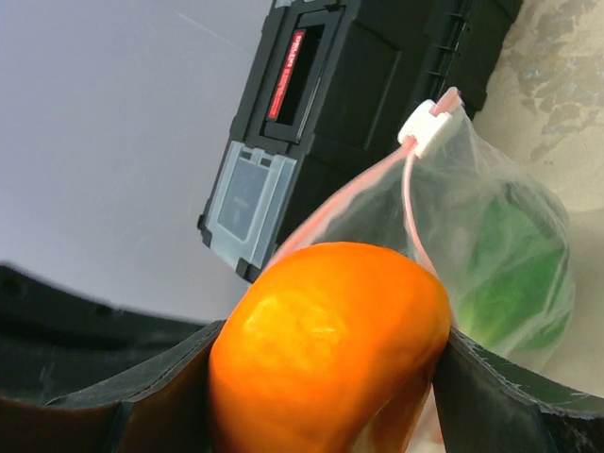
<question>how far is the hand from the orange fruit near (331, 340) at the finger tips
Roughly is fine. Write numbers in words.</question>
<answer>fifty millimetres</answer>
